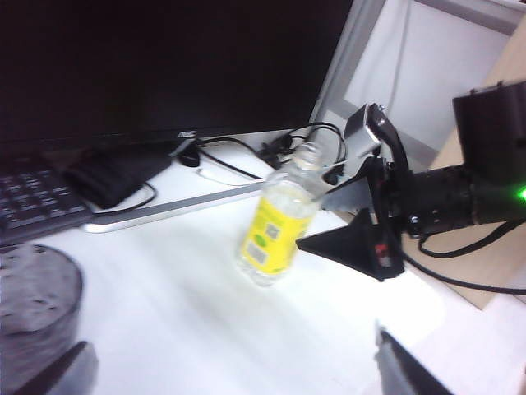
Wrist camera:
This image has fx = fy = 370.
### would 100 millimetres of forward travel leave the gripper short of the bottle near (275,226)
Yes

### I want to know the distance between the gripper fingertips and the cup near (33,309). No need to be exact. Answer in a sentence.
The gap from the gripper tips to the cup near (33,309) is around 267 millimetres.

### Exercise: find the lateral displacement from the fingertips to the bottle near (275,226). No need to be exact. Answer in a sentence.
I need to move sideways to line up with the bottle near (275,226), and the move is 13 millimetres to the right.

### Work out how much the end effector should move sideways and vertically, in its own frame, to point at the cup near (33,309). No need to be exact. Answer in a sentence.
It's 176 millimetres to the left and 137 millimetres down in the gripper's frame.

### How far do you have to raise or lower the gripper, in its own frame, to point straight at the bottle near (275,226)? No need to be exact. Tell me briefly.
The gripper should go 122 millimetres down.

